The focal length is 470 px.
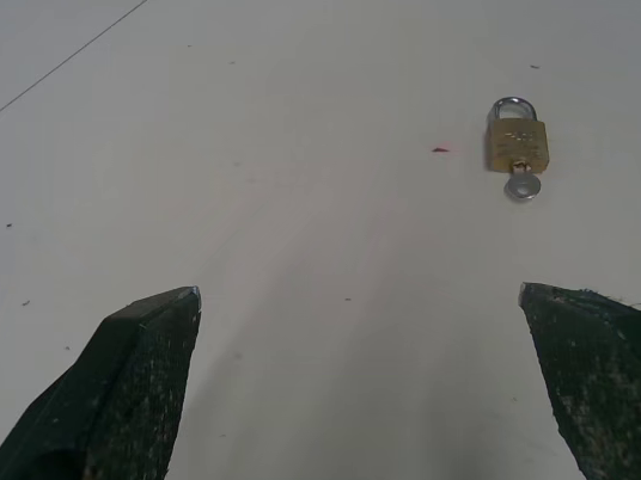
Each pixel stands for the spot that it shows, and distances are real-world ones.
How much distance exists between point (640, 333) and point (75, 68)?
0.853 feet

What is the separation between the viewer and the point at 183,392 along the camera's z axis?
0.09m

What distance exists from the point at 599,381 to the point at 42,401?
8.4 centimetres

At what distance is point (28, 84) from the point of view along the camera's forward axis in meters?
0.23

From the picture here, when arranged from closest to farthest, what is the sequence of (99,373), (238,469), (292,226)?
(99,373) → (238,469) → (292,226)

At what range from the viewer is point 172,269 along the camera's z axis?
0.16 meters

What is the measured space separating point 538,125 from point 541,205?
0.105 ft

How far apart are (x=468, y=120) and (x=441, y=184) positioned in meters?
0.04

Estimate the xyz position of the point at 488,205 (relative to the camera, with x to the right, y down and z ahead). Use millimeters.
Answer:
(61, -12, 172)

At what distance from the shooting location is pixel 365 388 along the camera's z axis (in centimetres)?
13.4

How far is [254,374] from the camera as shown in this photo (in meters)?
0.14

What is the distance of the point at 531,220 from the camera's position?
0.17 m

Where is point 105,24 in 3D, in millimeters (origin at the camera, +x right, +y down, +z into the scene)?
(-117, -117, 257)

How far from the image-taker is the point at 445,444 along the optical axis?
121 mm

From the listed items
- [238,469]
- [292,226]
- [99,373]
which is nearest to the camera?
[99,373]

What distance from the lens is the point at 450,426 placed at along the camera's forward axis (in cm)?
12.3

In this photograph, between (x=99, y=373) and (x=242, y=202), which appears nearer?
(x=99, y=373)

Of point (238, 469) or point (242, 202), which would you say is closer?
point (238, 469)

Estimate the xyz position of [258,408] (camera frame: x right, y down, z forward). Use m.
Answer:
(-0.017, 0.048, 0.130)

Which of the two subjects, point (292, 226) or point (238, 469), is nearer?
point (238, 469)

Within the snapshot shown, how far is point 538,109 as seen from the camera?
0.20m

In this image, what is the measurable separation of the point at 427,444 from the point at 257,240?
0.282ft

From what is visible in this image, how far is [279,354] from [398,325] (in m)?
0.04
